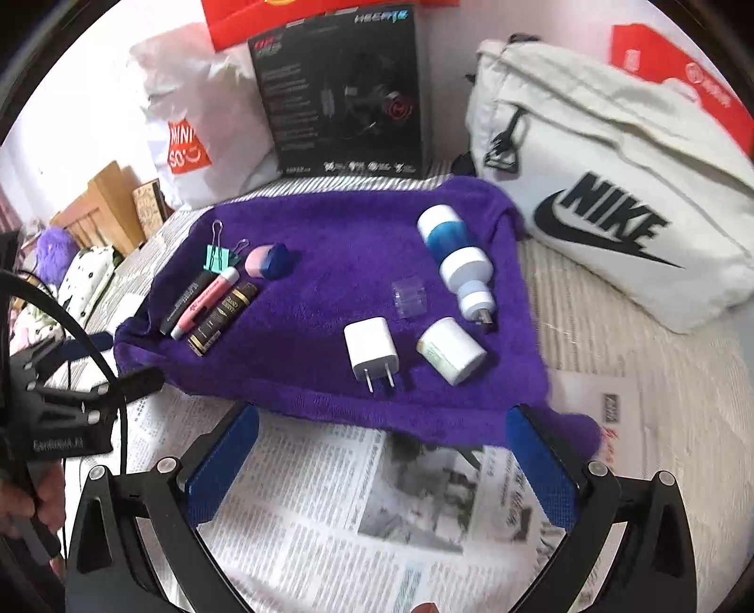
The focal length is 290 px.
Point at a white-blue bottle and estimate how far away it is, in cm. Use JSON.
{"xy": [455, 257], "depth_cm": 19.5}
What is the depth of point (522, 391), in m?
0.135
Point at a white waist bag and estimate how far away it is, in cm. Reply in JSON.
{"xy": [613, 189], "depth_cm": 15.5}
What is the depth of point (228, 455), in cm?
7.9
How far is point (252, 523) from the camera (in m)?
0.134
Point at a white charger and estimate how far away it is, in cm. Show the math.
Location: (372, 349)
Endpoints: (364, 320), (379, 378)
Size in pixels = √((379 − 364)² + (378 − 320)²) = 60 px
Real size ≈ 3.7 cm
Depth = focal length × real size ÷ size in pixels = 290 × 3.7 ÷ 60 = 17.9 cm
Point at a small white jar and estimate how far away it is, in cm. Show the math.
Location: (453, 352)
Endpoints: (434, 367), (468, 333)
Size in pixels = √((468 − 434)² + (367 − 333)²) = 48 px
Real size ≈ 2.8 cm
Depth = focal length × real size ÷ size in pixels = 290 × 2.8 ÷ 48 = 16.9 cm
